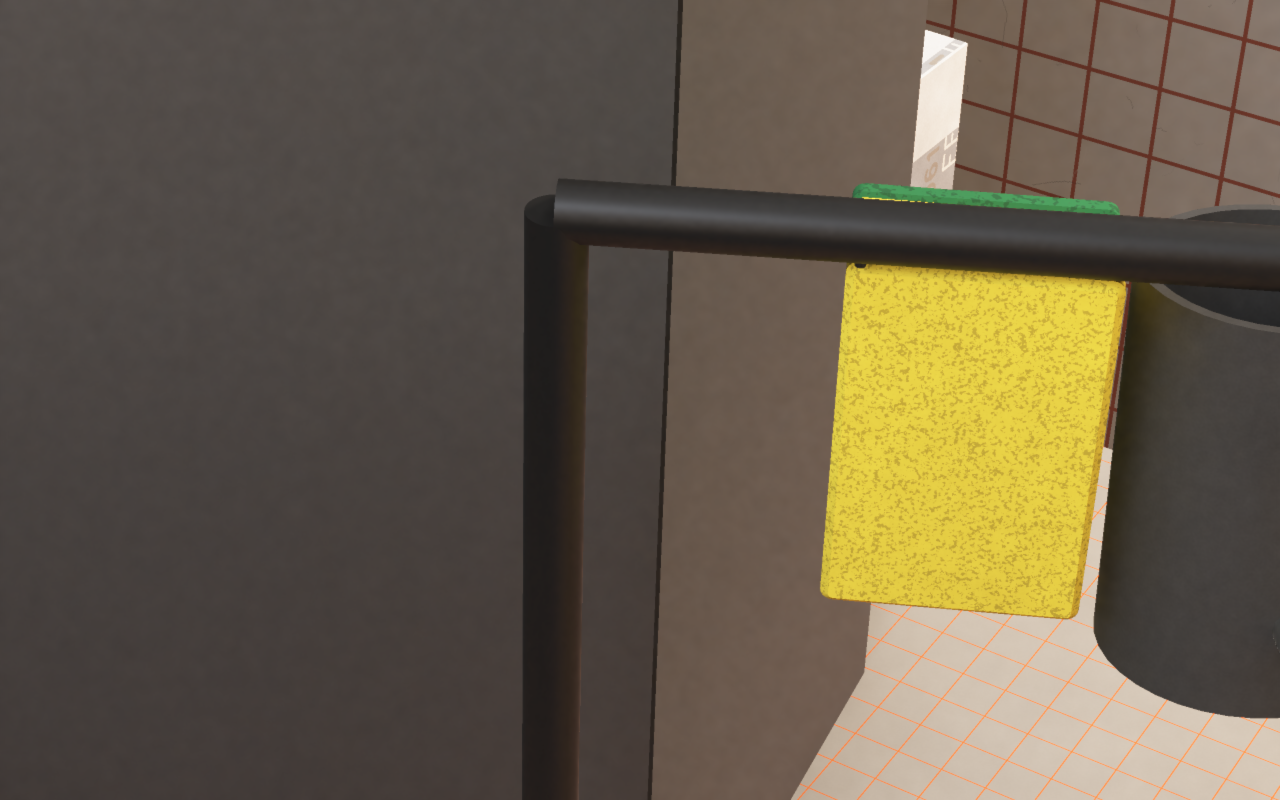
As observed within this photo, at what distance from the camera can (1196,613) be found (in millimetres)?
666

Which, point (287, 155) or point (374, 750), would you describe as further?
point (374, 750)

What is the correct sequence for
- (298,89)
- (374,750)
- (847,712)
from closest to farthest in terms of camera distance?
(298,89)
(374,750)
(847,712)

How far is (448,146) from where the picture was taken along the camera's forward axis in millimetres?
754

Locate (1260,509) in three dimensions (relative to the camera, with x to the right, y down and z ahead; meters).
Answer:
(0.147, 0.026, 0.647)

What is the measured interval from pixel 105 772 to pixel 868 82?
0.353 metres

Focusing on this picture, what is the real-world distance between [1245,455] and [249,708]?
345 mm

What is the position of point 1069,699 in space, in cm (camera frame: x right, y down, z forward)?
(18.5, 12.9, 117.4)

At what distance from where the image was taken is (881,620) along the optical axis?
3.989 ft

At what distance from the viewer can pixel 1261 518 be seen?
0.648 metres

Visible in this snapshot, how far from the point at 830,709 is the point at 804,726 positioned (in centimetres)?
3.8

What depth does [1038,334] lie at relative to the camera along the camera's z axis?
627 millimetres

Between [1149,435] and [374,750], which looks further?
[374,750]

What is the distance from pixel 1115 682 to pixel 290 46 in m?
0.590

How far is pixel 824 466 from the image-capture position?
103.2 cm

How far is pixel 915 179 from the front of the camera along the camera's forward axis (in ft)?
4.147

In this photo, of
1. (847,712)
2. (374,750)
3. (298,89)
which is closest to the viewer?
(298,89)

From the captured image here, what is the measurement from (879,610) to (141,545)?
1.615 feet

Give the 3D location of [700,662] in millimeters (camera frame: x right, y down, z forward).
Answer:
(21, 91, 941)

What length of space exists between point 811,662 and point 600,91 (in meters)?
0.393

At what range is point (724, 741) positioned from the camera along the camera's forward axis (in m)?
0.996

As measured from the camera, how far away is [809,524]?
40.66 inches

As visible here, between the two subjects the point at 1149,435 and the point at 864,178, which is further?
the point at 864,178
